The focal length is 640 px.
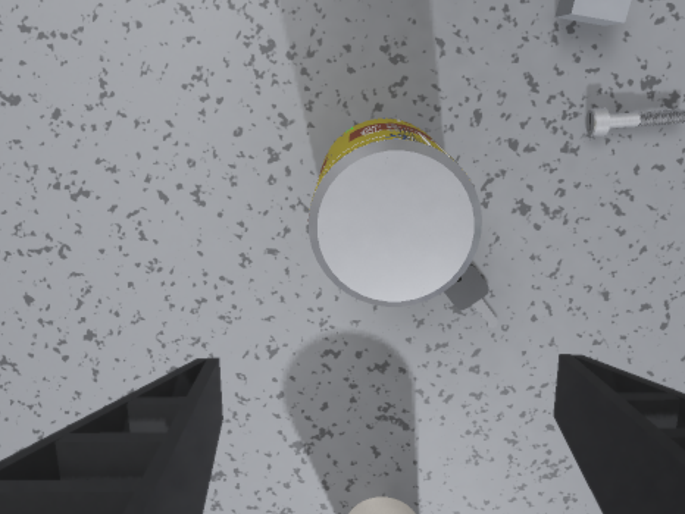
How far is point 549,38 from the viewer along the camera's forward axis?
353mm

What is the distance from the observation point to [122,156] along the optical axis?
37.6cm

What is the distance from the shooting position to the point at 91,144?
1.226 feet

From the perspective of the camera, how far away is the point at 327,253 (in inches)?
10.88

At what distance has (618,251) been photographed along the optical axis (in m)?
0.388

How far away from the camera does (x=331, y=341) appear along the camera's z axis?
40.8 cm

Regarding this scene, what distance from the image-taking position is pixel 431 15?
350 millimetres

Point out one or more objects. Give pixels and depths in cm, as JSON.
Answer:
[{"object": "bolt", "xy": [606, 121], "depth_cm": 35.1}, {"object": "key", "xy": [472, 294], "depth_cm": 39.4}, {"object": "can", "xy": [393, 215], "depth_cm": 27.1}]
